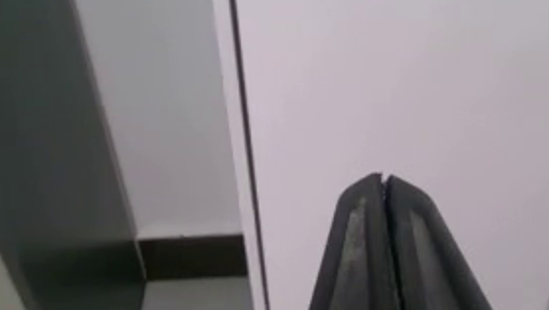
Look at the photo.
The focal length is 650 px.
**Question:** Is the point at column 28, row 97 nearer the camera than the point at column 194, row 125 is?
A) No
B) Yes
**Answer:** B

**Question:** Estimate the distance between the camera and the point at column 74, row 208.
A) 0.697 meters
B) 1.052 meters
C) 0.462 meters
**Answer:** A

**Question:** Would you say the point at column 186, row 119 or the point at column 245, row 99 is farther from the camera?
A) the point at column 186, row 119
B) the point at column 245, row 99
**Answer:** A

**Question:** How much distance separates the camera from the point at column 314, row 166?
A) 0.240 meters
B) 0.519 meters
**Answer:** B

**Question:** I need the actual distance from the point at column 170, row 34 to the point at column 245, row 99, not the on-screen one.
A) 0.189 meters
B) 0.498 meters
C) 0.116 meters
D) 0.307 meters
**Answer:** D

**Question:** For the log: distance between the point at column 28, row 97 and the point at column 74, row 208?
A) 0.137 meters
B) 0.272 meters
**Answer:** A

